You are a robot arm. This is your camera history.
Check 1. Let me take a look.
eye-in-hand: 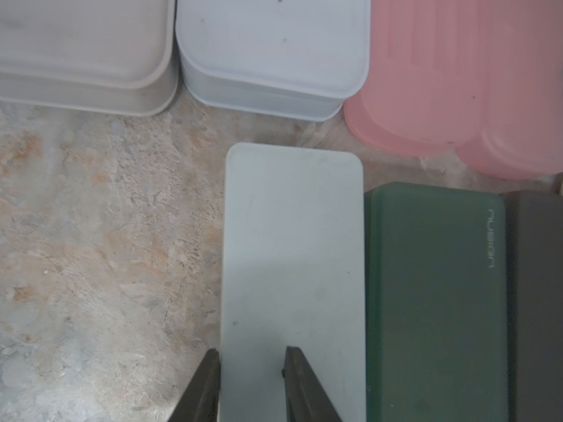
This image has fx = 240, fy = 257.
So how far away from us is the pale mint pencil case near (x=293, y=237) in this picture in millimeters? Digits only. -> 97
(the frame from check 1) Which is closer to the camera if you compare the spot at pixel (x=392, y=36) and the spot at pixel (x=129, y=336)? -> spot at pixel (x=129, y=336)
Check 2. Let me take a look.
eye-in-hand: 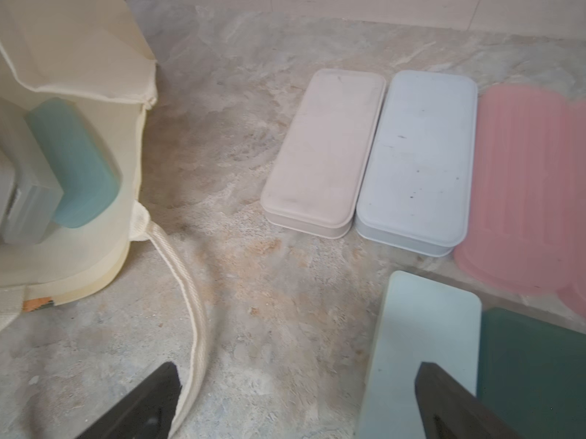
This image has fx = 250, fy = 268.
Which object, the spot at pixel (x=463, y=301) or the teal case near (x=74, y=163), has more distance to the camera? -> teal case near (x=74, y=163)
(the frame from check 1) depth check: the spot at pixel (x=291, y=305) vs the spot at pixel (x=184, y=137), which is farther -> spot at pixel (x=184, y=137)
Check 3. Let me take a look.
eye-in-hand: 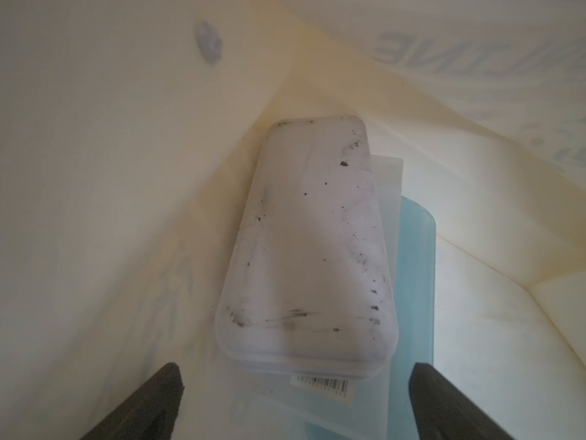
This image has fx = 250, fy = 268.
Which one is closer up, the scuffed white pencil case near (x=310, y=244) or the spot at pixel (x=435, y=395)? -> spot at pixel (x=435, y=395)
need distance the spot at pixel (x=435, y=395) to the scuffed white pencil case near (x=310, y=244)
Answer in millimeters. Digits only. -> 70
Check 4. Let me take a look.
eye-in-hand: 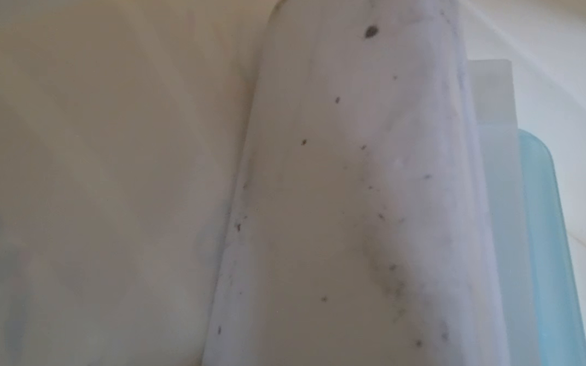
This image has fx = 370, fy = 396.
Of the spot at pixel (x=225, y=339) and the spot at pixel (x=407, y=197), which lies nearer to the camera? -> spot at pixel (x=407, y=197)
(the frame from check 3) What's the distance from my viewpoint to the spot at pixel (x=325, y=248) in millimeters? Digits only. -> 117
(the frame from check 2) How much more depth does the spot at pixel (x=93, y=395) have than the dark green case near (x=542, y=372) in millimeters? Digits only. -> 51
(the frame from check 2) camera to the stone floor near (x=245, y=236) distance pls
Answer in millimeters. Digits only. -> 255
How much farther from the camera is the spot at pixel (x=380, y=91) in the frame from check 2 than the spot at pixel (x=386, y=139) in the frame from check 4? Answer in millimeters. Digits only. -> 204
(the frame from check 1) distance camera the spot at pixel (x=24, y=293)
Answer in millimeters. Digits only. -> 93
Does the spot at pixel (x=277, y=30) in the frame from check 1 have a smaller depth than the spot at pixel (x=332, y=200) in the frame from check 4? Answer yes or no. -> no
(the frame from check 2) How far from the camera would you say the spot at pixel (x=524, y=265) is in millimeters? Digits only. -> 190
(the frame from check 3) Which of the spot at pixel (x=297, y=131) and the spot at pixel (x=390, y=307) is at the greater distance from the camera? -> spot at pixel (x=297, y=131)
